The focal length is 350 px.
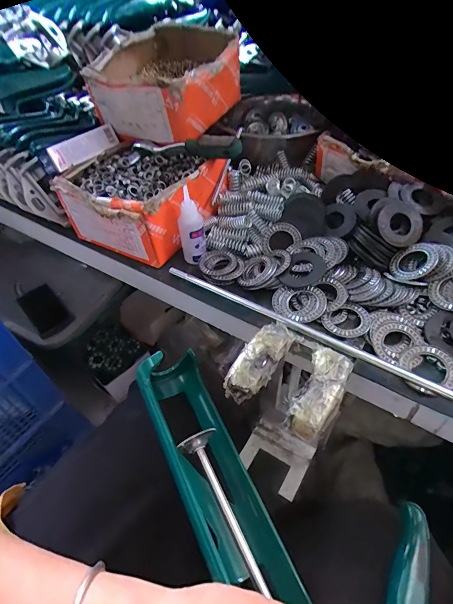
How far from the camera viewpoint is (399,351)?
286 mm

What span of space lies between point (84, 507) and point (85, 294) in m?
0.658

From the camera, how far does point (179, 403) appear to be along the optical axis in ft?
1.131

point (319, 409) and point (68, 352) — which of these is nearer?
point (319, 409)

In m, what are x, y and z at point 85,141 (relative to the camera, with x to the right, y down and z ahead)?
(-0.167, -0.190, 0.415)

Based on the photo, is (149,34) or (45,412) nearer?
(149,34)

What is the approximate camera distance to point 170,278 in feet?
1.204

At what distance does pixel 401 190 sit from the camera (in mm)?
358

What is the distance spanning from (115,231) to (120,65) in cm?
25.6

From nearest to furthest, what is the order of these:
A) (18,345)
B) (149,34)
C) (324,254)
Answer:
(324,254) → (149,34) → (18,345)

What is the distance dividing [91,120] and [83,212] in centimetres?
18.3

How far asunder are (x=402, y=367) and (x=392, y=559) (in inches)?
5.56

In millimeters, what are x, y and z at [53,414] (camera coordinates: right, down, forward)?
(-360, 235, 732)

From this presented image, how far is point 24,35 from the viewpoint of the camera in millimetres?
524

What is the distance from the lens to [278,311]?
1.039 ft

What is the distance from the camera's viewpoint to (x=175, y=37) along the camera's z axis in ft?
1.533

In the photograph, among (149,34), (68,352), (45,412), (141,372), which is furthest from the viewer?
(68,352)

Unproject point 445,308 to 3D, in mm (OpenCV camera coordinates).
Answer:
(186, 5, 298)

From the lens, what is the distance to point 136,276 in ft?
1.602

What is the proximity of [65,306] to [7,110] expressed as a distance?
469mm

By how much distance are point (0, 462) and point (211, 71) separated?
770 millimetres

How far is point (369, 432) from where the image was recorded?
19.31 inches

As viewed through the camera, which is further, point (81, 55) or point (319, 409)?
point (81, 55)
